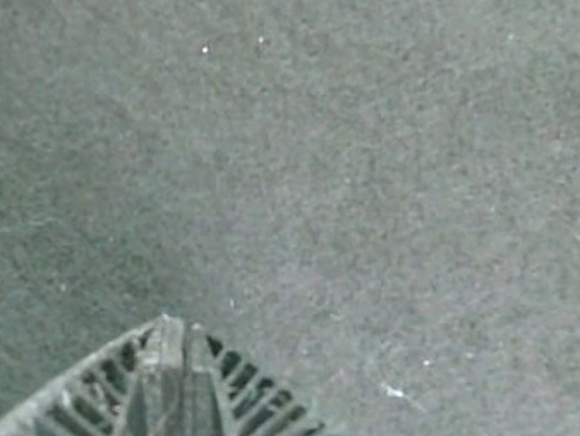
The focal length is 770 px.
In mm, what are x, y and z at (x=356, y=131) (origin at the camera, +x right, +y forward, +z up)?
(12, 148, 16)

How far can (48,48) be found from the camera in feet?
0.48

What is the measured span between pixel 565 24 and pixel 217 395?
0.324ft

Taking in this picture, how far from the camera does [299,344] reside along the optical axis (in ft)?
0.46

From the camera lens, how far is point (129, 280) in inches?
5.54

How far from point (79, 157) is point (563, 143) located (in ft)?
0.30

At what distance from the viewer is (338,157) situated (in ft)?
0.48

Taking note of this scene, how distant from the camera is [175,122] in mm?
146

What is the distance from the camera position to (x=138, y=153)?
0.14 meters

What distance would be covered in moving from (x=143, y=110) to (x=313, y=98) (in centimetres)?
3.2

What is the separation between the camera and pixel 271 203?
5.69 inches

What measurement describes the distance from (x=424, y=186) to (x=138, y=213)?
54 mm

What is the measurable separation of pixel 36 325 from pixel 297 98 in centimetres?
6.4

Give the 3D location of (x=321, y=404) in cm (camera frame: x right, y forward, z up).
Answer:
(0.6, 14.0, -3.4)

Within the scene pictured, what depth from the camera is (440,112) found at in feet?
0.49

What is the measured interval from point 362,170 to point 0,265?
70mm

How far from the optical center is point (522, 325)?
0.14 m

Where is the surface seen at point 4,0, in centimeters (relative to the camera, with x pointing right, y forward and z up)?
(-5.5, 14.7, 4.2)
